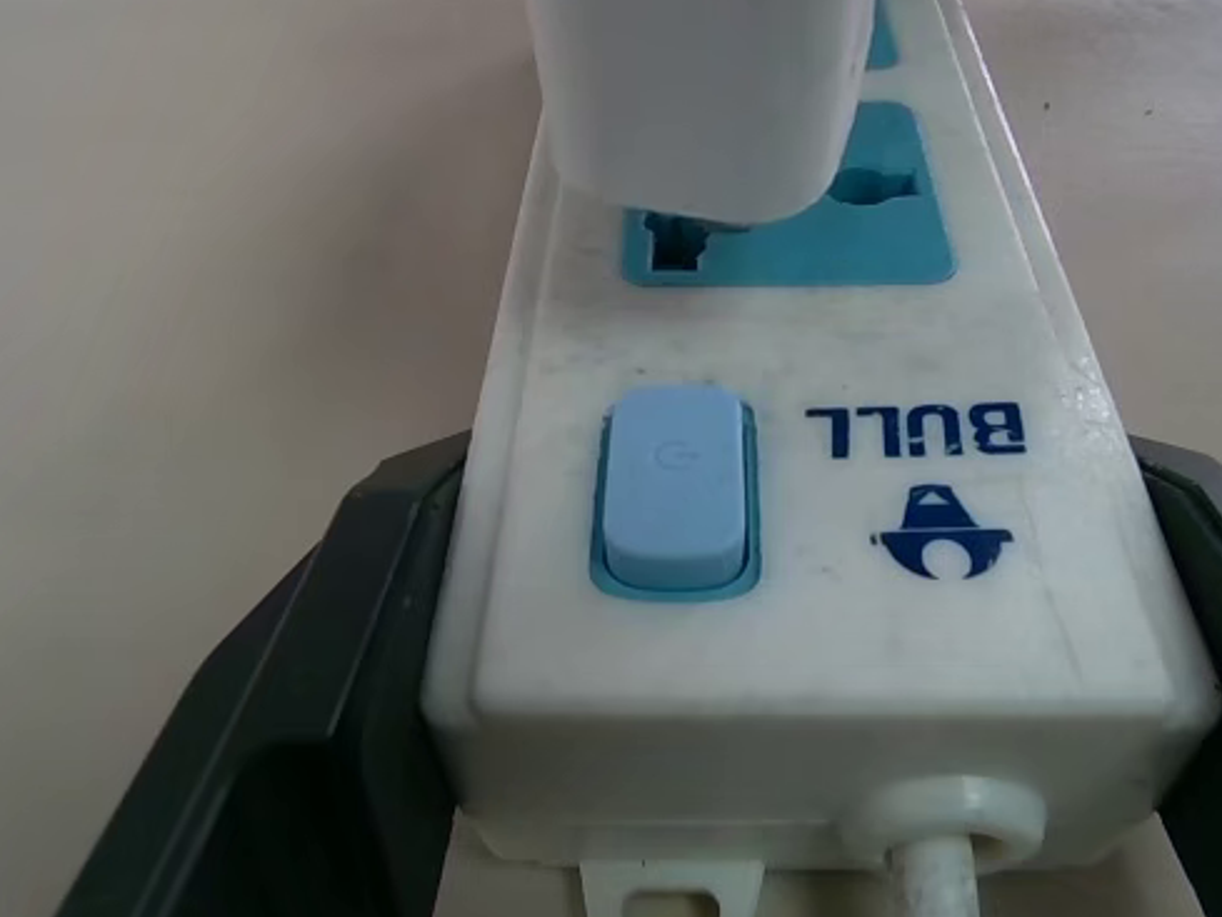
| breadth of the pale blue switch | 0.5 inches |
